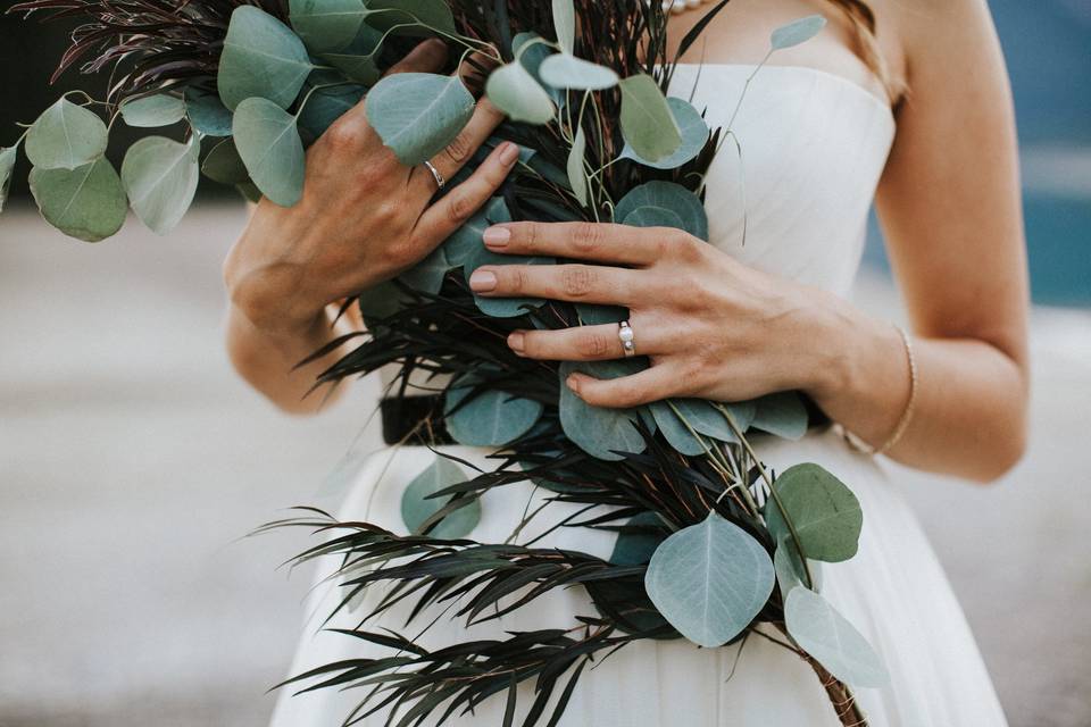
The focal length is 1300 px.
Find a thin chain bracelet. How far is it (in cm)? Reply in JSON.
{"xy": [905, 412], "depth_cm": 60.0}
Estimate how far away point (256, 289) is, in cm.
55.8
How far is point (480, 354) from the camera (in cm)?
51.5
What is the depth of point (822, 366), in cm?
54.3
